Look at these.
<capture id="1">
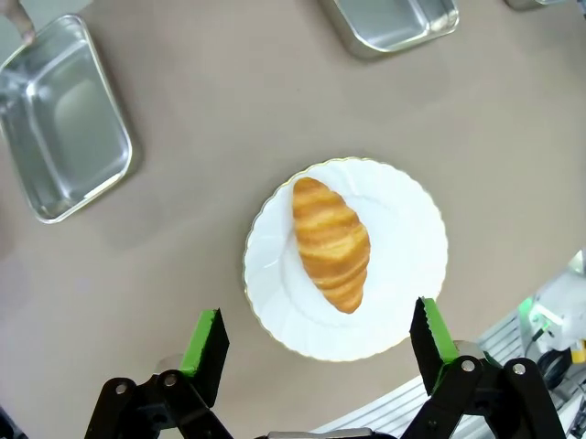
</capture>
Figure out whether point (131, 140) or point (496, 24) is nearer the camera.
point (131, 140)

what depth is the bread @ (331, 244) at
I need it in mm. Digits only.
294

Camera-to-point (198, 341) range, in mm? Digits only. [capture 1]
116

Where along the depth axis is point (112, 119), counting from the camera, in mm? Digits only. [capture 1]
294

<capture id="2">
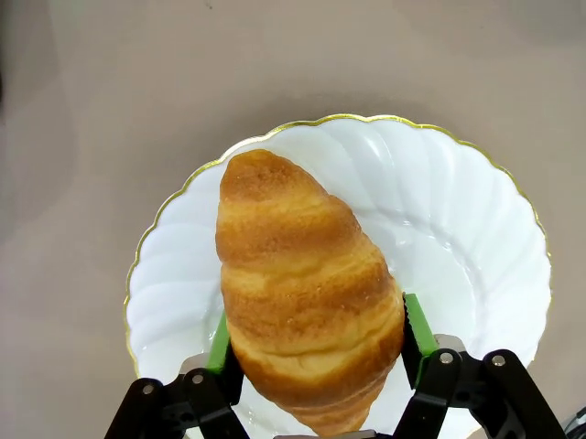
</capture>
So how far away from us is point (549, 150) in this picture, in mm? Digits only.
135

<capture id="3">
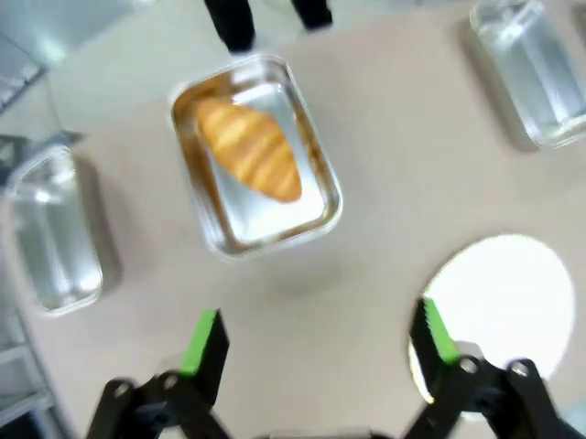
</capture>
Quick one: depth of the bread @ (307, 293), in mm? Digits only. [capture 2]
104

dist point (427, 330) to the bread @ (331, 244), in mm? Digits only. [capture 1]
182

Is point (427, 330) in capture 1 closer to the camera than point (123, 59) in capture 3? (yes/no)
Yes.

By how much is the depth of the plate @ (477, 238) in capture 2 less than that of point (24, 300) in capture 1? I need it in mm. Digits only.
176

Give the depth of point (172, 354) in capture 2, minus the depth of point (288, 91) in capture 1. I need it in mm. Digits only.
-159

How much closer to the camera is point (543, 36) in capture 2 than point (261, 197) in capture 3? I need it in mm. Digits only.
229

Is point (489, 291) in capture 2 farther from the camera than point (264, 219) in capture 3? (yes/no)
No.

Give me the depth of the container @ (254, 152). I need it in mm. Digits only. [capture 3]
306

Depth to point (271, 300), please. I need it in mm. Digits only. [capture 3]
347

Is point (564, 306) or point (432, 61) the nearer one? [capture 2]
point (432, 61)

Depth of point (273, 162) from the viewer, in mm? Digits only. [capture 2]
108

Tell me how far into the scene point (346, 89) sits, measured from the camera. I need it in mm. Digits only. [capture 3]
343

